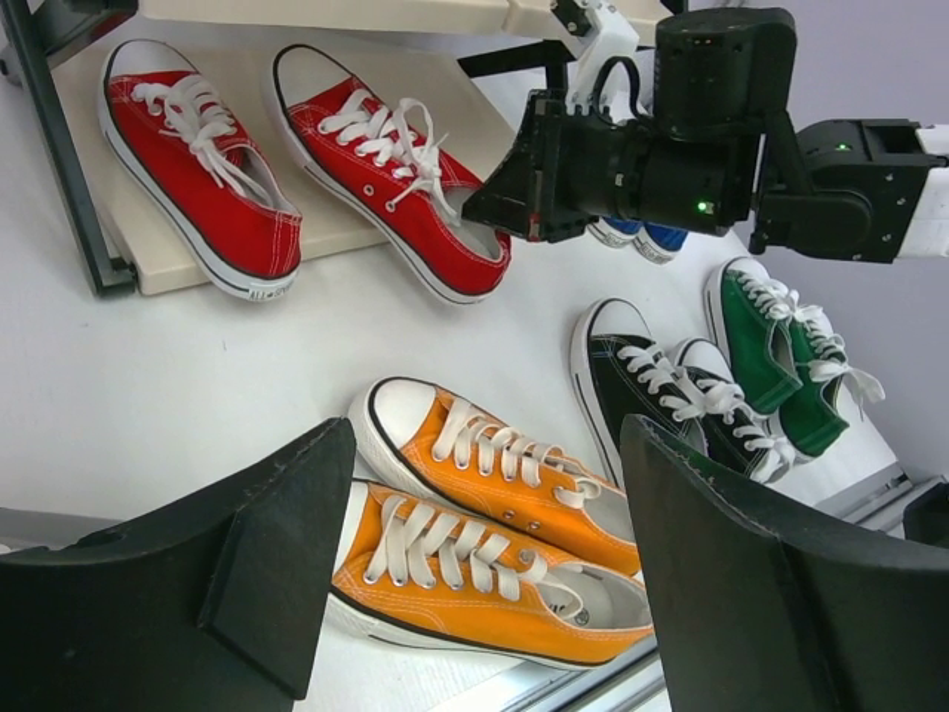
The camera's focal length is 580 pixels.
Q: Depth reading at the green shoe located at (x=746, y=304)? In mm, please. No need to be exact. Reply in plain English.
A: It's about 680 mm away.
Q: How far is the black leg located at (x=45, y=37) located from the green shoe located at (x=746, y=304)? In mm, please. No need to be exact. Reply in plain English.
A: Roughly 674 mm.
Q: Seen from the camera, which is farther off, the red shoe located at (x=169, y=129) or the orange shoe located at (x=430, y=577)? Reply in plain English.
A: That's the red shoe.
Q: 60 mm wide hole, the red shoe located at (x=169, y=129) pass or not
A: No
